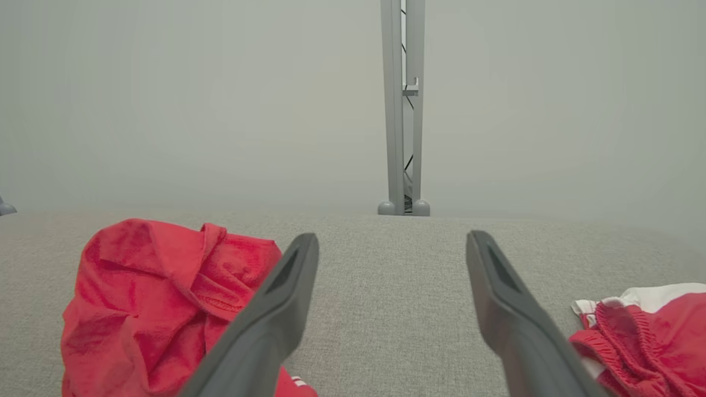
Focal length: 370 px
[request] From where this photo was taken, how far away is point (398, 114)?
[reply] Roughly 0.736 m
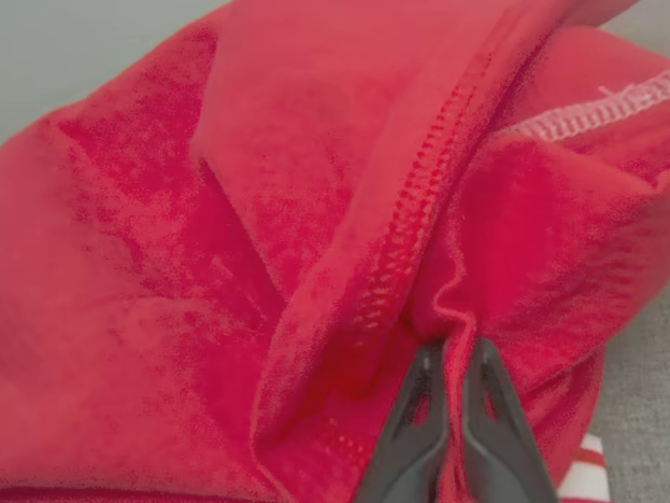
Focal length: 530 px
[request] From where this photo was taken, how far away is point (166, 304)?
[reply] Roughly 0.121 m
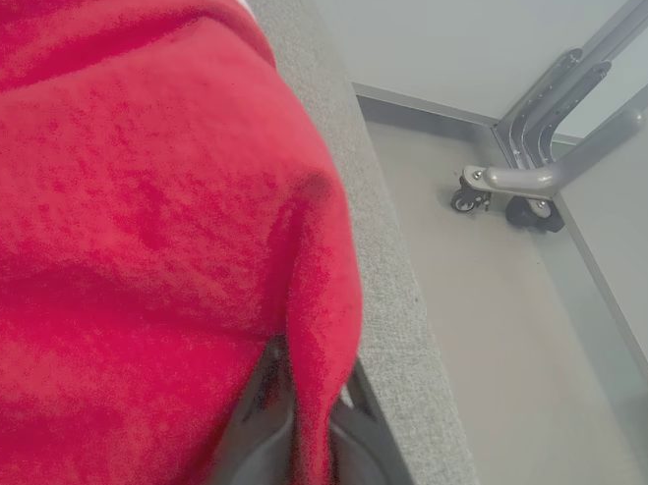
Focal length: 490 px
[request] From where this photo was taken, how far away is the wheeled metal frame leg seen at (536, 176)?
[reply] Roughly 0.821 m
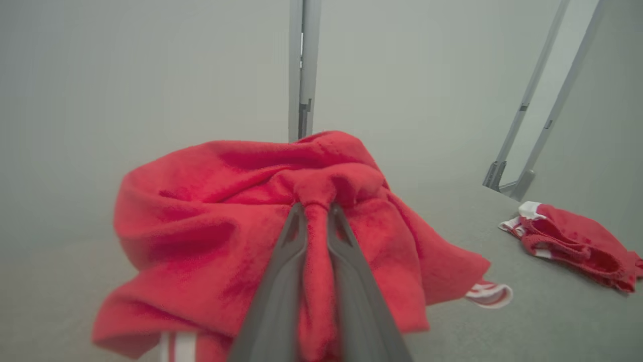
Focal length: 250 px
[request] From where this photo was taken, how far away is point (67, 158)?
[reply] Roughly 0.471 m
